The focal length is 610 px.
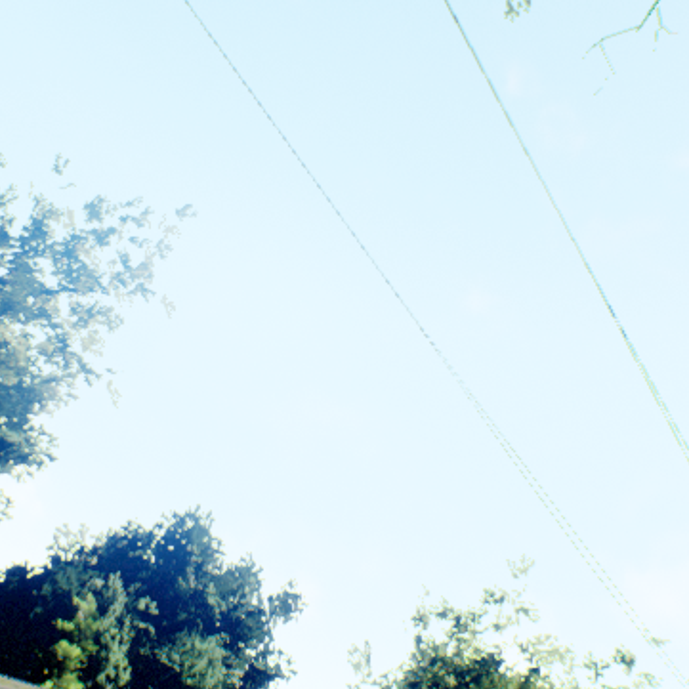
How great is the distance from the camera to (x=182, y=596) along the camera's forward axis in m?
65.2

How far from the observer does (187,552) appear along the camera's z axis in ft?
211

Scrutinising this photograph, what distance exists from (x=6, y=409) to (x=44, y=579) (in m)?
19.5

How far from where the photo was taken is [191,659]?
57.1 metres

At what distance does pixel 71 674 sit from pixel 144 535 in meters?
20.6

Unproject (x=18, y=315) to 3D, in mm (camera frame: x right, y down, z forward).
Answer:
(-9173, -835, 16049)

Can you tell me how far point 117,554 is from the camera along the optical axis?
209ft

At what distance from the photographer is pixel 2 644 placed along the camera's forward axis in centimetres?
5529

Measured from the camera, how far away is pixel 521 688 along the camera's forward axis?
4085cm

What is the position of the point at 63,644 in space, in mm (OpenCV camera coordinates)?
(-21980, 23020, 46885)

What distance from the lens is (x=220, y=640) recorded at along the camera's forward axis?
59.2 m

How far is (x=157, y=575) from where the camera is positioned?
65540 millimetres

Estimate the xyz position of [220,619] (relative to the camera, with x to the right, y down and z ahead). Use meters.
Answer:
(-13.11, 27.73, 63.63)

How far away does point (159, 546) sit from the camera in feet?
217
